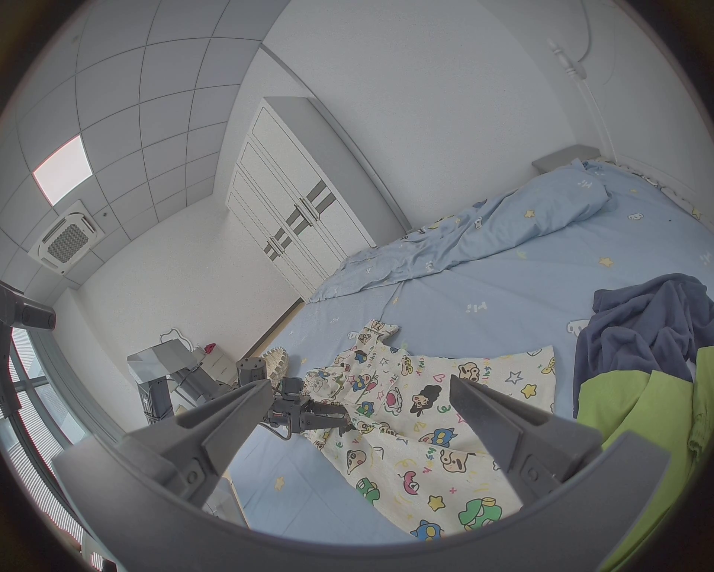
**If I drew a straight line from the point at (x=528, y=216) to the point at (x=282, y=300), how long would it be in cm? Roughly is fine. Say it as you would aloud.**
Three hundred seventy-nine centimetres

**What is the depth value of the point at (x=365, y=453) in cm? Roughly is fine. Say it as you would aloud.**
Twenty-seven centimetres

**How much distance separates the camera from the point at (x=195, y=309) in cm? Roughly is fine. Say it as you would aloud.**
Two hundred sixty-four centimetres

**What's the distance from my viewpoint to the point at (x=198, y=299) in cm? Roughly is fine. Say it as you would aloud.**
Two hundred seventy centimetres

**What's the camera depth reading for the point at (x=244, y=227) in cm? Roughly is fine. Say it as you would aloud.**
Two hundred twenty-seven centimetres

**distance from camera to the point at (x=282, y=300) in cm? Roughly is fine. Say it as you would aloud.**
Three hundred sixty-four centimetres

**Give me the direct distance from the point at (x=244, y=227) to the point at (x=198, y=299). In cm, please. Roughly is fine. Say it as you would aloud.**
One hundred sixty-two centimetres

